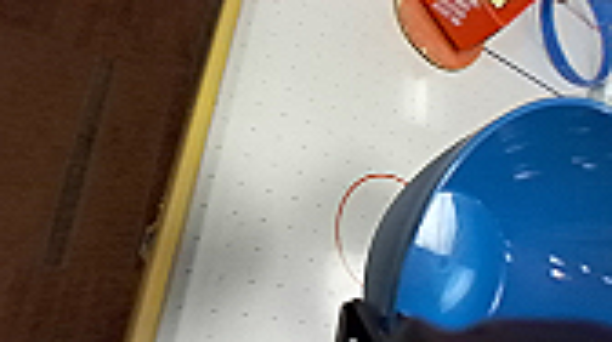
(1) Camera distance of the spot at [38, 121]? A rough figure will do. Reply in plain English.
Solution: From the viewpoint of this photo, the spot at [38, 121] is 87 centimeters away.
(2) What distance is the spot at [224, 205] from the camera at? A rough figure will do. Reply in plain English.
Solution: Seen from the camera, the spot at [224, 205] lies at a depth of 27 centimeters.
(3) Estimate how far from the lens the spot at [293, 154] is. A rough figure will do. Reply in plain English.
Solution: The distance between the camera and the spot at [293, 154] comes out to 30 centimeters.
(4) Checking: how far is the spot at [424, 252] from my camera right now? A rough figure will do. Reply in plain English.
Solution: The range from the camera to the spot at [424, 252] is 17 centimeters.
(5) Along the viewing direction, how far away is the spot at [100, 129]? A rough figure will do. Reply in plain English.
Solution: The camera sees the spot at [100, 129] at a depth of 92 centimeters.
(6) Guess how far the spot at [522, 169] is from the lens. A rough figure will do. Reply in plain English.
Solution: The picture puts the spot at [522, 169] at a depth of 16 centimeters.
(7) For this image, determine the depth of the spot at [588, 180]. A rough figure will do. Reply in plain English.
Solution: Looking through the camera, the spot at [588, 180] is about 16 centimeters away.
